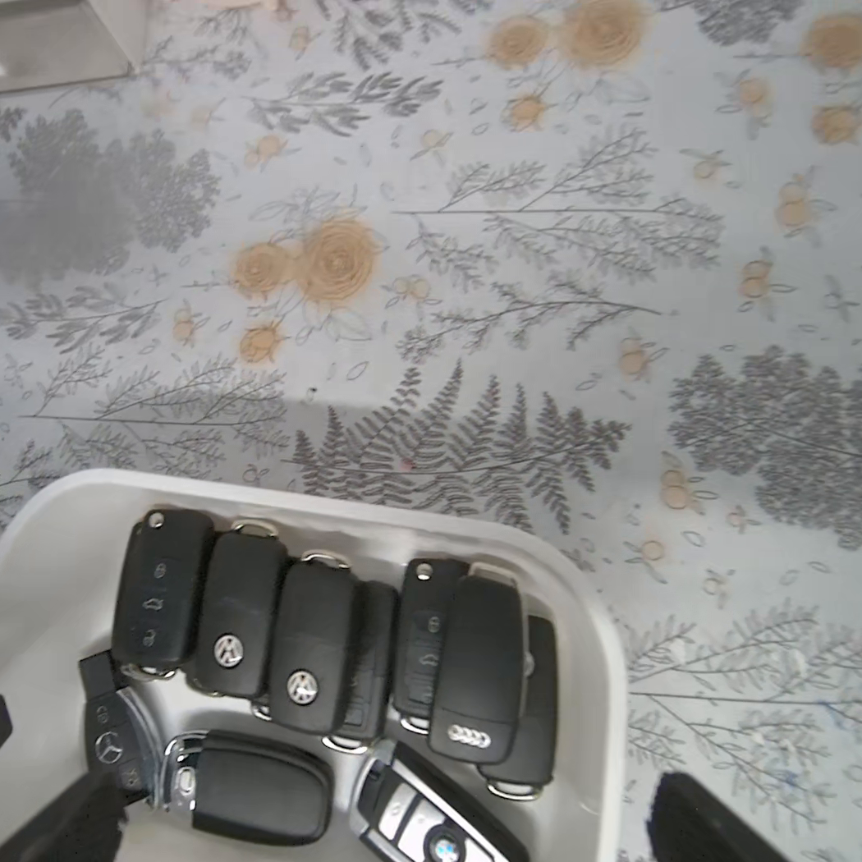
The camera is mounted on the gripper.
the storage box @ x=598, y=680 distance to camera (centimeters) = 18.7
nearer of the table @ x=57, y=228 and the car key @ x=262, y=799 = car key
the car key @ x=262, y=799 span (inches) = 3.2
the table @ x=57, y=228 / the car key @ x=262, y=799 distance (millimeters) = 314
